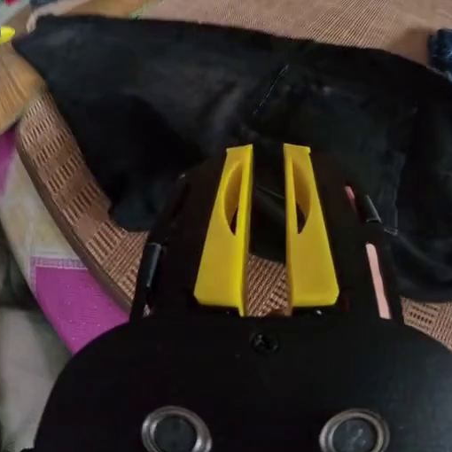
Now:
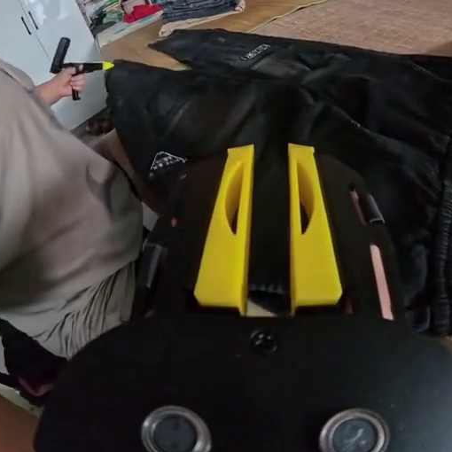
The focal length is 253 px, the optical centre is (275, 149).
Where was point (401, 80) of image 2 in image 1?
[370, 117]
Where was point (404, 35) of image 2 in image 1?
[350, 18]
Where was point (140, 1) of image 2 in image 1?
out of view
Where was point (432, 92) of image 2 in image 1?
[414, 142]
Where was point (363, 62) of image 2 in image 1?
[311, 79]
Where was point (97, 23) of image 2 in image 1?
out of view
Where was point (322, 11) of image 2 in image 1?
out of view
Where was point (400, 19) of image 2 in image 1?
out of view
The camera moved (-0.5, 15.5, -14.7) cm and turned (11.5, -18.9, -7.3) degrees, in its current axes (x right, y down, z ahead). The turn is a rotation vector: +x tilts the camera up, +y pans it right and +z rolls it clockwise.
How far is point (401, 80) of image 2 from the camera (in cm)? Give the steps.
In image 1: (370, 117)
Lens distortion: too large to triangulate
Depth ≈ 39.4 cm
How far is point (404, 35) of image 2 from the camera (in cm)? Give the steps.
In image 1: (350, 18)
Lens distortion: too large to triangulate
Depth ≈ 59.5 cm
